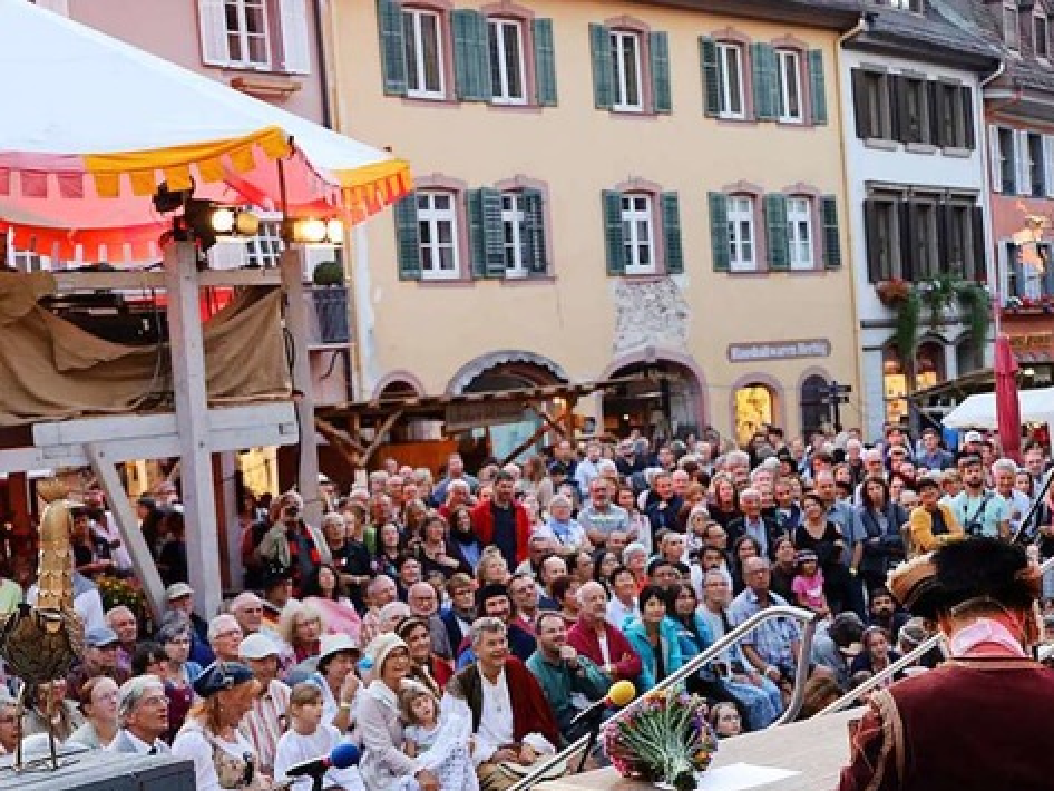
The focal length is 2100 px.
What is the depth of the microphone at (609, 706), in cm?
573.4
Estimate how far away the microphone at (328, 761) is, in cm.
583.0
